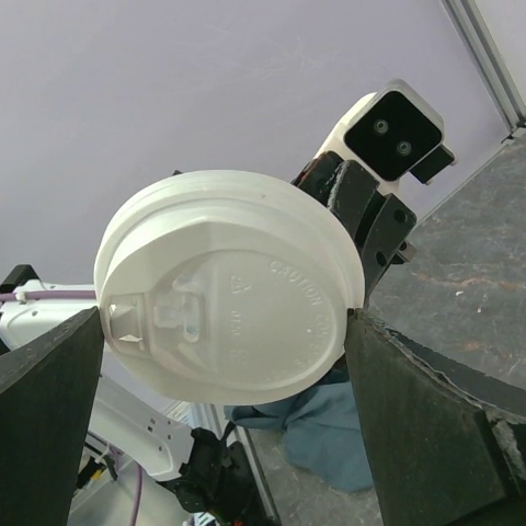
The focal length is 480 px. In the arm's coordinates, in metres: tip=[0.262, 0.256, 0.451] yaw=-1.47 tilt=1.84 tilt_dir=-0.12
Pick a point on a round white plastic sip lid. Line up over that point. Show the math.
Round white plastic sip lid: at (228, 267)
Spot straight below the gripper: (241, 336)
Offset right in the picture ~ 0.014 m, ignoring height (the point only appears left of the landing spot because of the viewpoint)
Offset up in the picture ~ -0.004 m
Picture right, in the arm's axes = (cos(yaw), sin(yaw)) = (cos(-1.47), sin(-1.47)) = (0.101, -0.995)
Picture up, in the arm's axes = (-sin(yaw), cos(yaw)) = (0.995, 0.101)
Move = offset right * picture right + offset up * picture up = 0.014 * (0.101, -0.995) + (-0.004) * (0.995, 0.101) = (-0.003, -0.014) m
Target = tip + move = (0.262, 0.256) + (-0.003, -0.014) = (0.259, 0.242) m
Length of the move = sqrt((-0.003)**2 + (-0.014)**2) = 0.014 m
Lined up to begin with (within 0.02 m)? 0.014 < 0.02, so yes
